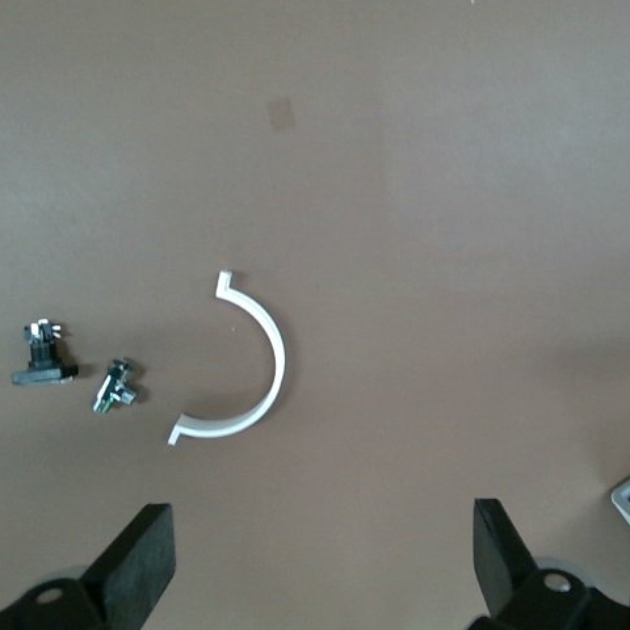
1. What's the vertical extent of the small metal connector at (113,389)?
0.02 m.
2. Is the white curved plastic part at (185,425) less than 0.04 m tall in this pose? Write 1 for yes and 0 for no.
1
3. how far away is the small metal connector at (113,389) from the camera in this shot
0.53 m.
